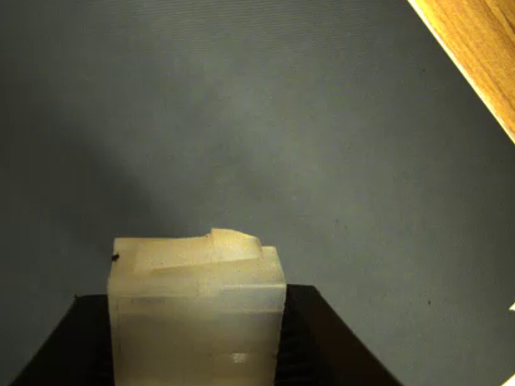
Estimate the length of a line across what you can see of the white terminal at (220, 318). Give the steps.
Physical size ≈ 2.7 cm
Edge pixels: (112, 324), (283, 315)
Size in pixels = √((283 - 112)² + (324 - 315)²) = 171 px
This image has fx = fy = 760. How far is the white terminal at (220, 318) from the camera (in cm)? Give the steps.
Distance = focal length · physical size / size in pixels = 760 · 2.7 / 171 = 12.0 cm
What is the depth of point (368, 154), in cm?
26.1
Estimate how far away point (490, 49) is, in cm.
26.1
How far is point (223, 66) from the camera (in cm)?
24.2
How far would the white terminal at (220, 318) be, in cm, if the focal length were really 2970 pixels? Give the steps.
Distance = focal length · physical size / size in pixels = 2970 · 2.7 / 171 = 46.9 cm
